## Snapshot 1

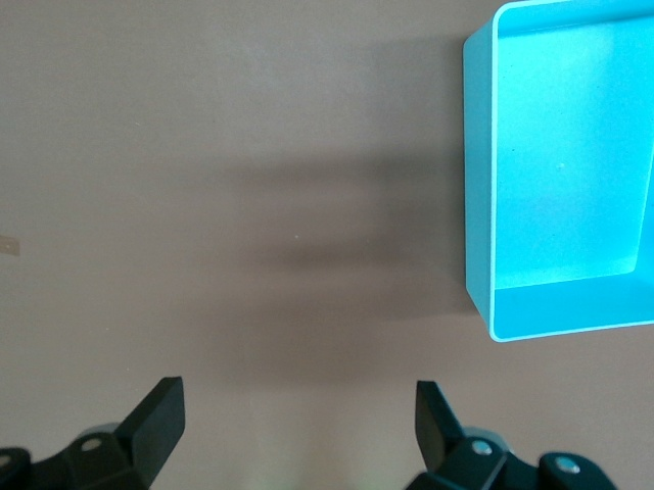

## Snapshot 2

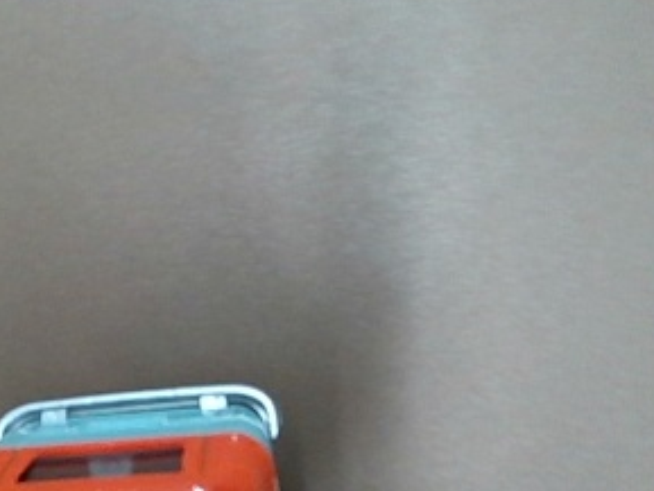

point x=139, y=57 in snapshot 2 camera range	16.3 centimeters.
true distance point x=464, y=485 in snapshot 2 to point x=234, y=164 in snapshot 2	7.4 centimeters.
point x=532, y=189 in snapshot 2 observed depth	16.8 centimeters.
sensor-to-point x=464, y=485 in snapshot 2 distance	16.6 centimeters.
